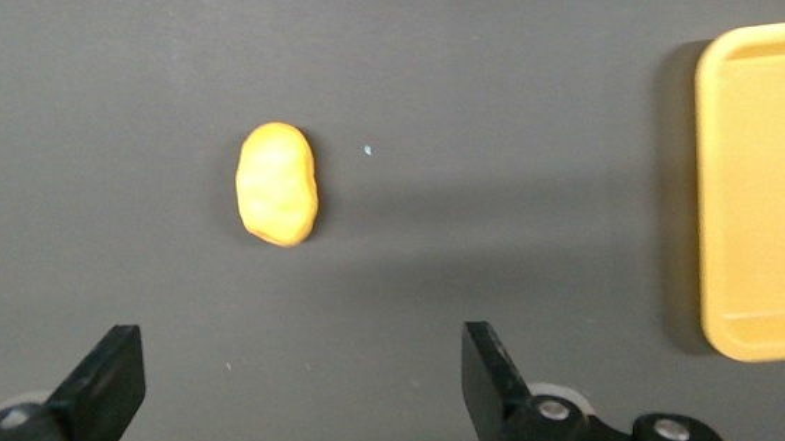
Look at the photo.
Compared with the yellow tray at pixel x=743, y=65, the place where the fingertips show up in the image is lower.
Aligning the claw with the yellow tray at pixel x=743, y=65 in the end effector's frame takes 32.8 cm right and 10.7 cm up.
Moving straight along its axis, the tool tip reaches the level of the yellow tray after 27.3 cm.
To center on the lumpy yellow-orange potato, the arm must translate left.
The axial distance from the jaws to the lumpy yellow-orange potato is 23.5 cm.
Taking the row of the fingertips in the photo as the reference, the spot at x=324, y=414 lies below it.
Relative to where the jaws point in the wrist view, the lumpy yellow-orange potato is 2.8 cm up.
